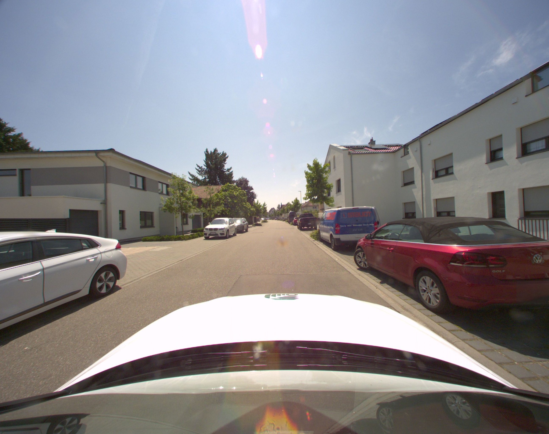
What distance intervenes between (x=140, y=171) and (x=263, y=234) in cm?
1213

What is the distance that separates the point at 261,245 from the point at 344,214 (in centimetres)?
482

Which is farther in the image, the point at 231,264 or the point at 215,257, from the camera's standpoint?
the point at 215,257

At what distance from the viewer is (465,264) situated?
277cm

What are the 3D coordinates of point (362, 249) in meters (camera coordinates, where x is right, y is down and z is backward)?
(2.31, 0.91, -5.64)

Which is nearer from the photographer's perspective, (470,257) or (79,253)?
(470,257)

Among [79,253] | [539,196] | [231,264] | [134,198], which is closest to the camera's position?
[79,253]

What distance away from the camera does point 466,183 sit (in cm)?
1247

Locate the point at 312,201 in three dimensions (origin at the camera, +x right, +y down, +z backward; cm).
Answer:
(237, -101, -1433)

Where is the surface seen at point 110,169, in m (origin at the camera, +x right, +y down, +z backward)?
(-11.95, -3.25, -14.59)

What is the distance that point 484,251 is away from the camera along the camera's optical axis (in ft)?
8.78

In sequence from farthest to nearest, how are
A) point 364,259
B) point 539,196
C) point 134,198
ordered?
point 134,198
point 539,196
point 364,259

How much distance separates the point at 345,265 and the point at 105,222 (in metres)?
16.4

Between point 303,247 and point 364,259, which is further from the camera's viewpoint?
point 303,247

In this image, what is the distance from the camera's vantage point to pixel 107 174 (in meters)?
14.5

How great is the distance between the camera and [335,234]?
876cm

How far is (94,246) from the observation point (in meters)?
4.34

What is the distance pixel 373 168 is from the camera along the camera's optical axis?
19694 millimetres

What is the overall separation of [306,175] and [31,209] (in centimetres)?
1653

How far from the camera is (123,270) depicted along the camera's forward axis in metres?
5.00

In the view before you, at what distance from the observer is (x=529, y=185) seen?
30.7 ft

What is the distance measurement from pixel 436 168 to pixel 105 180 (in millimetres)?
23730

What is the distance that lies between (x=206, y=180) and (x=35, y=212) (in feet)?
160
